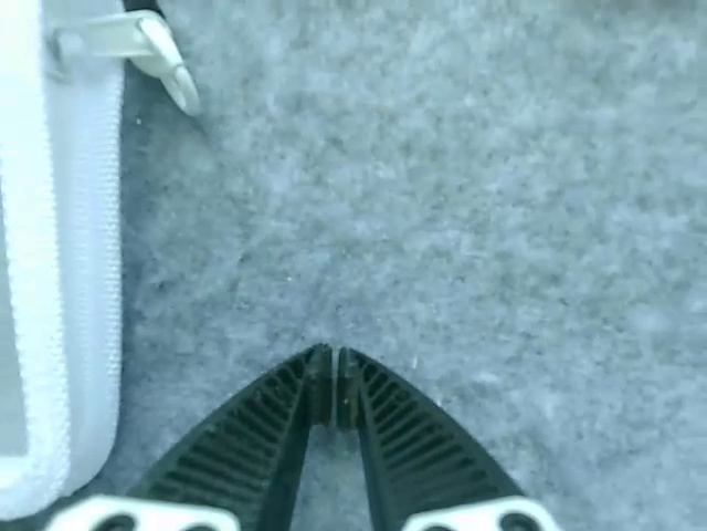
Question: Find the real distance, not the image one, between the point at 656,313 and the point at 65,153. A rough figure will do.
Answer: The distance from the point at 656,313 to the point at 65,153 is 5 in.

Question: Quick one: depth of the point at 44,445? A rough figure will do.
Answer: The point at 44,445 has a depth from the camera of 4 in.

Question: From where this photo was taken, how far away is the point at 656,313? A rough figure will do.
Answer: Looking through the camera, the point at 656,313 is about 5 in away.

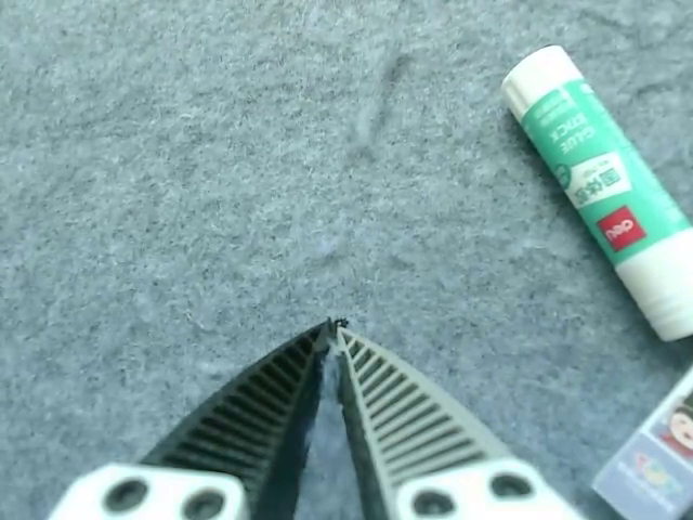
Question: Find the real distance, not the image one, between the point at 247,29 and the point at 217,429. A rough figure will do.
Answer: The distance from the point at 247,29 to the point at 217,429 is 6 in.

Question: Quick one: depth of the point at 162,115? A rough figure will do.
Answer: The point at 162,115 has a depth from the camera of 7 in.

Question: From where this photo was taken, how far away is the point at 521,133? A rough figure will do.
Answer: Looking through the camera, the point at 521,133 is about 6 in away.

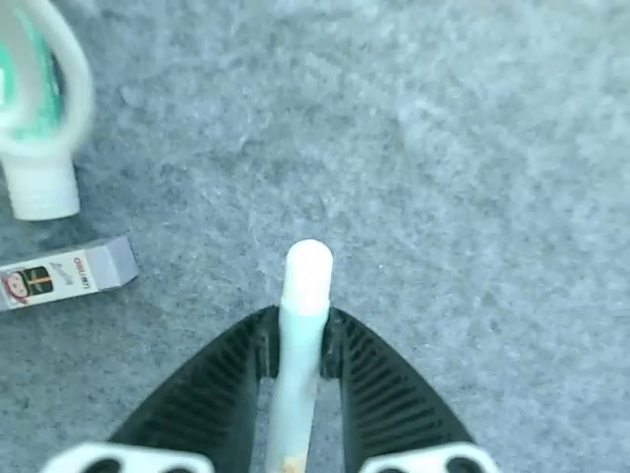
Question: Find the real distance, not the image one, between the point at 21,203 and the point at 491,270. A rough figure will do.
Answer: The distance from the point at 21,203 to the point at 491,270 is 6 in.

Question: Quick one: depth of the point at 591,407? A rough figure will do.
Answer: The point at 591,407 has a depth from the camera of 7 in.

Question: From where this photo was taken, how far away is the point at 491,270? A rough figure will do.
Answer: Looking through the camera, the point at 491,270 is about 6 in away.

